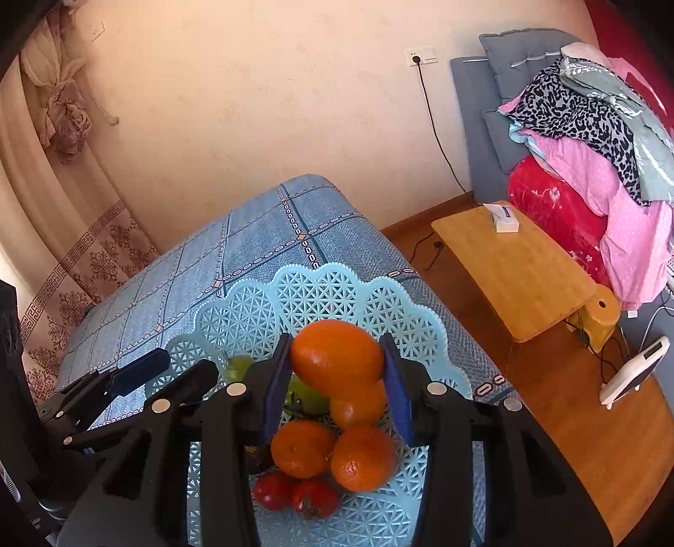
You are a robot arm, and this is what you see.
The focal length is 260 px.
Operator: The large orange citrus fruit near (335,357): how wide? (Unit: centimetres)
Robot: 3.6 centimetres
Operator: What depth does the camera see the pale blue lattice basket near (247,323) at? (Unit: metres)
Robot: 0.206 metres
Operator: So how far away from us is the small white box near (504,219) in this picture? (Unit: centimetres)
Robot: 76.4 centimetres
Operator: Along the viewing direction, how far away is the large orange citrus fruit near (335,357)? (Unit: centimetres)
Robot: 9.8 centimetres
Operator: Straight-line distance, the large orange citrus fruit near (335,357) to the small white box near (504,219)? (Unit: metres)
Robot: 0.930 metres
